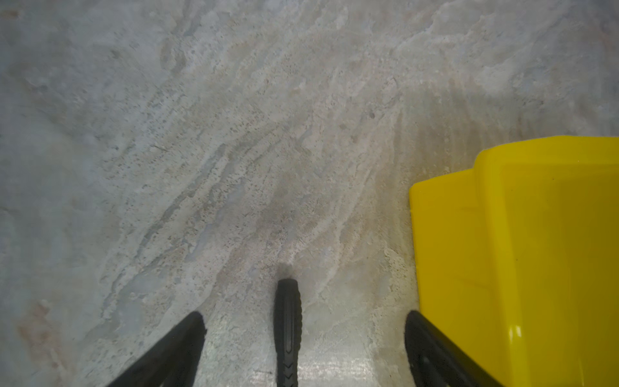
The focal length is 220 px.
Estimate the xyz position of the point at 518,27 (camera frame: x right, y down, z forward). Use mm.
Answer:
(219, -163, 222)

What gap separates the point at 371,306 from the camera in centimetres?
17.3

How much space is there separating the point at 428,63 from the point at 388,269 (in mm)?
178

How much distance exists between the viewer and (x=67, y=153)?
5.65 inches

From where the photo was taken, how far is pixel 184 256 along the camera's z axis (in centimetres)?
15.1

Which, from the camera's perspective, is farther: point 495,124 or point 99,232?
point 495,124

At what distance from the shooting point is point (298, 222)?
0.550 ft

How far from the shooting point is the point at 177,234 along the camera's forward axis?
0.152m

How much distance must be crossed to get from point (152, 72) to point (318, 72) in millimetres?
123

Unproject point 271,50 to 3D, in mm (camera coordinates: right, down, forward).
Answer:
(-27, -110, 174)

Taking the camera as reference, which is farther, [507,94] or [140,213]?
[507,94]

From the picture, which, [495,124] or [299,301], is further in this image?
[495,124]

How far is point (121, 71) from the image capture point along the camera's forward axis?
15.3 cm

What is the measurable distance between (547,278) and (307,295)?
224 millimetres

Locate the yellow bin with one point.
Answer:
(519,251)

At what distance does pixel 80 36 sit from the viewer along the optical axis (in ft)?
0.492

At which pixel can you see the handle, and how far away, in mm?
[287,334], 145 mm

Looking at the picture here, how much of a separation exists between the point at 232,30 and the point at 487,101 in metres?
0.239

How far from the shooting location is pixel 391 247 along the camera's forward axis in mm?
180
